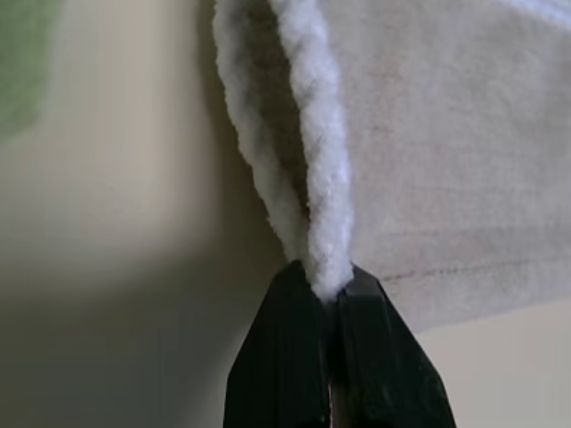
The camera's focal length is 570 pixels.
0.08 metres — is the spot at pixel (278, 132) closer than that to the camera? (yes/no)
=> no
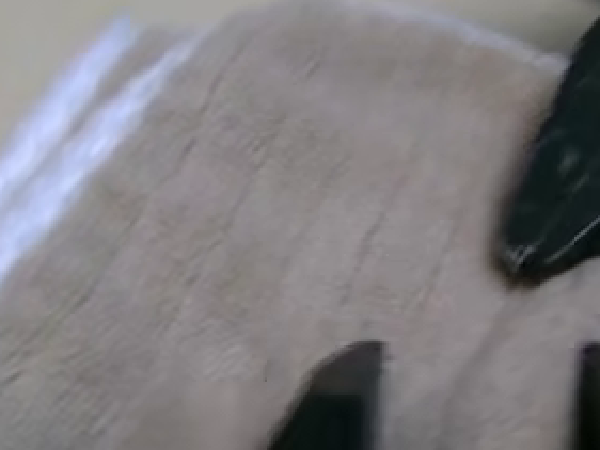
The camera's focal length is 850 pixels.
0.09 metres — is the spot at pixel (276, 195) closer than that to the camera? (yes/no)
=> no
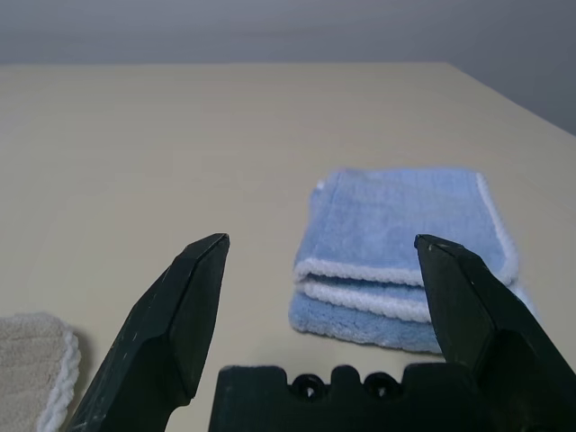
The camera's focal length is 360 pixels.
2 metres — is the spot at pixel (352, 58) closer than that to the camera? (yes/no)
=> yes
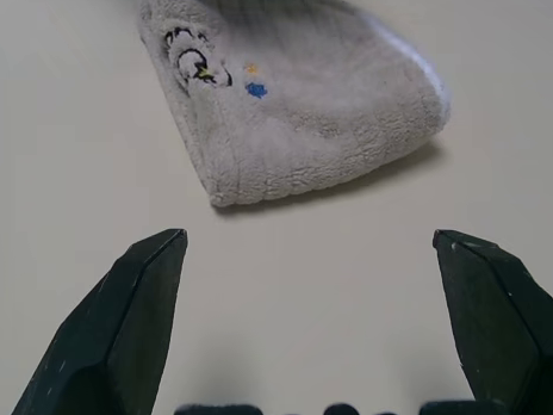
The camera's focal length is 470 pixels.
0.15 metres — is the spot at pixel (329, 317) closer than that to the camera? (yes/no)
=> no
